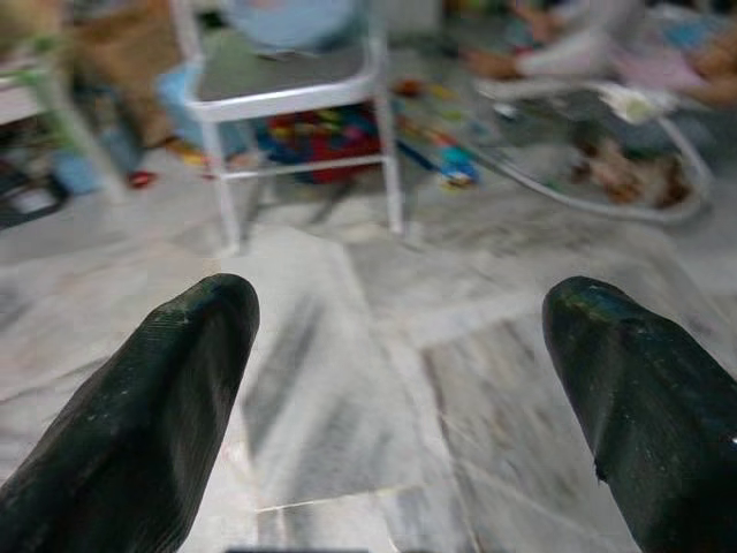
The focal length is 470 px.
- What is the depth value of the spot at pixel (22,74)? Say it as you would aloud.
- One hundred three centimetres
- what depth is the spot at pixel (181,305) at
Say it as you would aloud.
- Eight centimetres
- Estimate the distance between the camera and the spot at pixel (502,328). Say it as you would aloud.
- Ninety-nine centimetres
